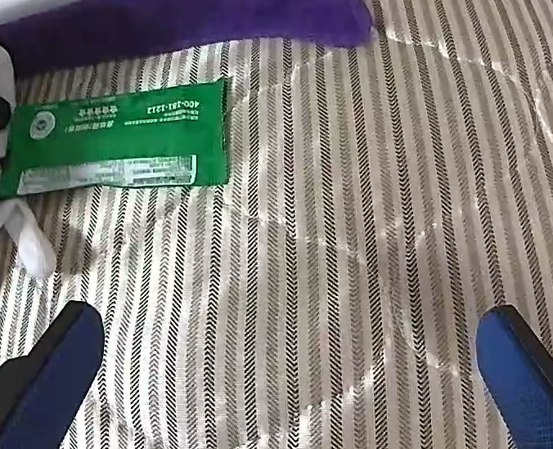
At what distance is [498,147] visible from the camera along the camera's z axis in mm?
197

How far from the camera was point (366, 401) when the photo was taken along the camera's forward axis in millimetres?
176

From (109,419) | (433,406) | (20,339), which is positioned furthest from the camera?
(20,339)

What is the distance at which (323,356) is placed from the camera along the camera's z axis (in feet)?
0.607

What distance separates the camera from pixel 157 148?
0.755ft

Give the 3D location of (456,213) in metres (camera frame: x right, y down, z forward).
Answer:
(0.072, -0.004, 0.193)

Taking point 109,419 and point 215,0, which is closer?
point 109,419

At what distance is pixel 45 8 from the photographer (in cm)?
26.0

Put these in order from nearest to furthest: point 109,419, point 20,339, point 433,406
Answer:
point 433,406, point 109,419, point 20,339

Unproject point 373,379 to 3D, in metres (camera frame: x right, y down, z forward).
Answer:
(0.035, 0.058, 0.178)

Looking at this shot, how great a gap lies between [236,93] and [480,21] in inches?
5.01

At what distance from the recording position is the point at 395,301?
18.7cm

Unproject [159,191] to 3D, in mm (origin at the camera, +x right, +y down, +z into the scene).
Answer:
(-53, -14, 226)

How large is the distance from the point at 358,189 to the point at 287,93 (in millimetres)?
59

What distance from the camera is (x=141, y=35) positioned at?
24.5cm

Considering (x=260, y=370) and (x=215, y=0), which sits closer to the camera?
(x=260, y=370)

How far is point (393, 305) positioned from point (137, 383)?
0.107 metres

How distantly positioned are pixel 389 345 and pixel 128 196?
0.134 m

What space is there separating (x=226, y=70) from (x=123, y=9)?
0.064 meters

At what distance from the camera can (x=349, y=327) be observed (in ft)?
0.613

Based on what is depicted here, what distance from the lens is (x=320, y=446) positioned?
174 mm

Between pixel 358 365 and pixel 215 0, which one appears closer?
pixel 358 365

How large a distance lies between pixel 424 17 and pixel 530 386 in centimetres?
19.8
